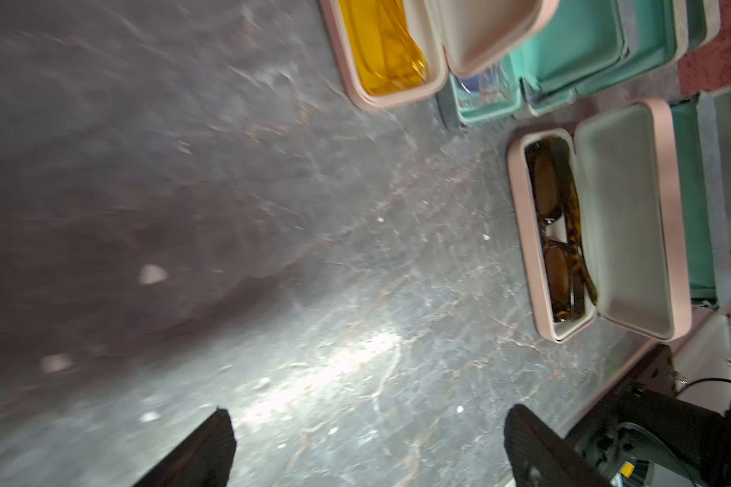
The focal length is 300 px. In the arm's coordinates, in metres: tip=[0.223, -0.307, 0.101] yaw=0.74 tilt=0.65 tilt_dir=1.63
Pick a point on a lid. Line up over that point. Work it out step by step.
Lid: at (625, 170)
Where the gripper would land: (307, 349)
Gap right in the image: about 0.231 m
Gap up in the image: about 0.112 m
Image right, in the arm's axes = (cos(yaw), sin(yaw)) = (cos(0.74), sin(0.74)) = (0.738, 0.674)
Image up, in the arm's axes = (-sin(yaw), cos(yaw)) = (-0.674, 0.738)
Move = gap right * image right + gap up * image up = 0.231 * (0.738, 0.674) + 0.112 * (-0.674, 0.738) = (0.095, 0.238) m
New position = tip + move = (0.223, -0.307) + (0.095, 0.238) = (0.318, -0.069) m
Distance to move = sqrt(0.095^2 + 0.238^2) = 0.256 m
Lined up before moving (within 0.02 m)? 0.256 >= 0.02, so no
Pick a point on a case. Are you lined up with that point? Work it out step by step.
Case: at (465, 32)
Where the gripper would land: (307, 349)
Gap right in the image: about 0.086 m
Gap up in the image: about 0.177 m
Image right, in the arm's axes = (cos(yaw), sin(yaw)) = (cos(0.74), sin(0.74)) = (0.738, 0.674)
Image up, in the arm's axes = (-sin(yaw), cos(yaw)) = (-0.674, 0.738)
Move = gap right * image right + gap up * image up = 0.086 * (0.738, 0.674) + 0.177 * (-0.674, 0.738) = (-0.056, 0.189) m
New position = tip + move = (0.223, -0.307) + (-0.056, 0.189) = (0.167, -0.118) m
Distance to move = sqrt((-0.056)^2 + 0.189^2) = 0.197 m
Lined up (within 0.02 m)? 0.197 >= 0.02, so no
